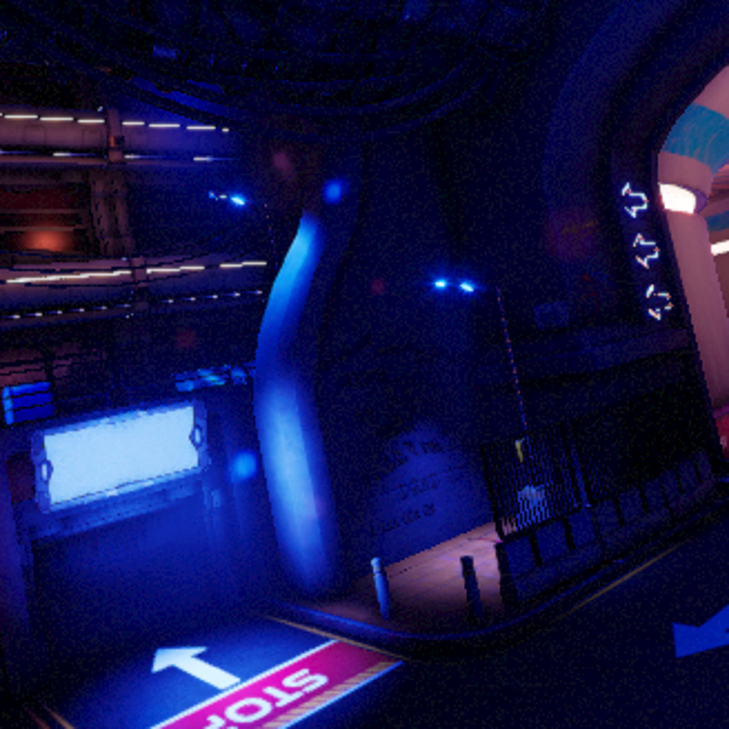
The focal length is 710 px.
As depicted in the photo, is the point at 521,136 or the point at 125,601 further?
the point at 521,136

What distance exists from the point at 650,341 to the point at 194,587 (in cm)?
1234

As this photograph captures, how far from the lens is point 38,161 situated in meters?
19.3

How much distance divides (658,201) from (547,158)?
15.8 ft

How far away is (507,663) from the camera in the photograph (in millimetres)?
11392

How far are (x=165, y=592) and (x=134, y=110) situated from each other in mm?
15308

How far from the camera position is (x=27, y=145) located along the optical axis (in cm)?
1914

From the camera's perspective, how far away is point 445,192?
1968 centimetres

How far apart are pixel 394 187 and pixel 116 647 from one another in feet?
41.2

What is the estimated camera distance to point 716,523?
16589 millimetres

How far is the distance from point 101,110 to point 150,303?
20.1 ft

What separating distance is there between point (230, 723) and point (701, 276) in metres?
20.7

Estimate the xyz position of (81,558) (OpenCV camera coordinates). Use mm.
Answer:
(-5936, 3993, 14606)

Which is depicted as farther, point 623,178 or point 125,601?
point 623,178

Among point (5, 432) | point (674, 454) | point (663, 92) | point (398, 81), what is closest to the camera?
point (5, 432)

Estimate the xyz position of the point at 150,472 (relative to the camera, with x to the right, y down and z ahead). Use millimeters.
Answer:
(-4561, 2222, 14782)

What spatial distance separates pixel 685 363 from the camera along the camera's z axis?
67.4 ft

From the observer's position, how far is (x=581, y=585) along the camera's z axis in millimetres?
13586

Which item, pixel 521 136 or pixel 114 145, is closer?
pixel 521 136

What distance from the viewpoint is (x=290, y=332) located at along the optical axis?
50.8 ft

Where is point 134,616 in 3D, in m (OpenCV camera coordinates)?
(-4.98, 5.33, 15.23)

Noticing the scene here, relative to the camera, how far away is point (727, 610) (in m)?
12.1

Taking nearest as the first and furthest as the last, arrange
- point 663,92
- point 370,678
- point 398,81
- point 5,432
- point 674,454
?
point 370,678
point 5,432
point 398,81
point 674,454
point 663,92
